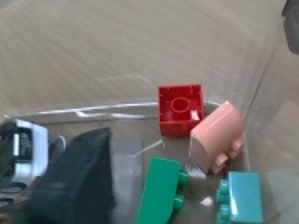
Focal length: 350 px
- Is the teal brick at (239, 202) less than 30 centimetres from the camera? Return a boolean.
- true
- Find the distance between the point at (234, 162) and the camera. (Unit: cm)
- around 24.8 centimetres
- How far into the scene is the point at (263, 91), counting from the camera in cm?
- around 20.9 centimetres
- What's the z-distance of the point at (5, 140) from the camera in cm?
- around 22.0 centimetres
- In the actual world, the teal brick at (239, 202) is how far from the point at (5, 140) in cm?
- around 14.7 centimetres
- Which of the two, the point at (136, 8) or the point at (280, 59), is further from the camera?
- the point at (136, 8)
